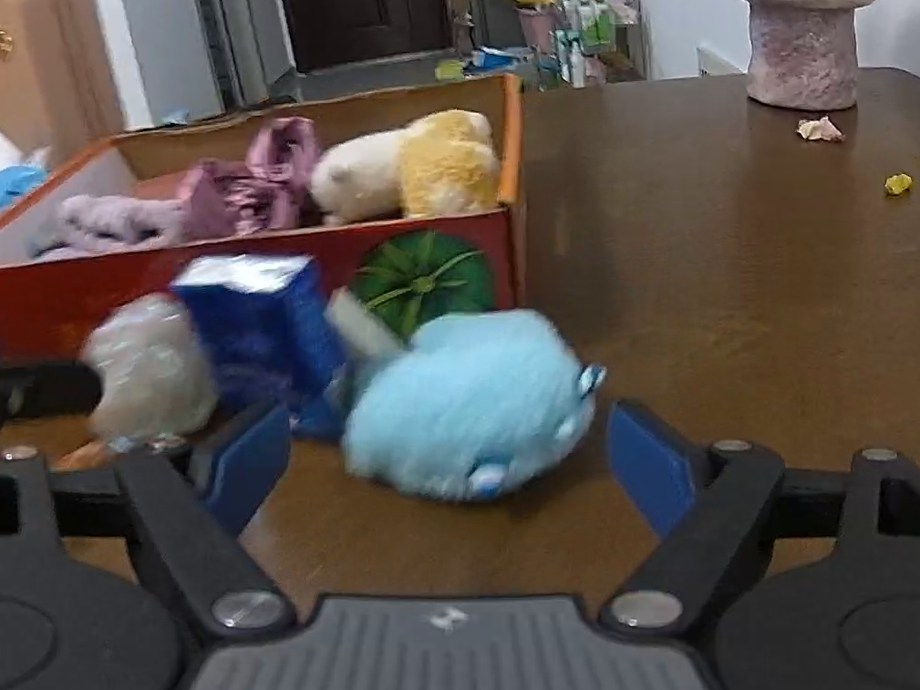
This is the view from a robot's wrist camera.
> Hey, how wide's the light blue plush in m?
0.080
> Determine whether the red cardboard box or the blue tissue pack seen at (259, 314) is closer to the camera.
blue tissue pack
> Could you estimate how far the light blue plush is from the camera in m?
0.216
